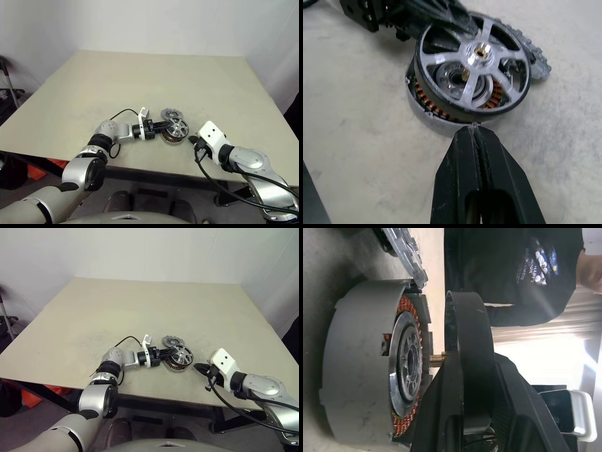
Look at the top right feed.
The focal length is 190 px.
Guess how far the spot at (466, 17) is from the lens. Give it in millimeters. Approximately 135 millimeters
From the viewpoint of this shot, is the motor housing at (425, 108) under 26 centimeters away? Yes
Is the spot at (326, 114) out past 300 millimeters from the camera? No
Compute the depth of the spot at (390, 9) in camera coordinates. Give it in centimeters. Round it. Approximately 14 centimeters
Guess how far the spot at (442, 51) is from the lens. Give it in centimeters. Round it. Approximately 14 centimeters
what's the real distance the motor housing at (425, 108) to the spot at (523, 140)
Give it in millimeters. Approximately 89 millimeters
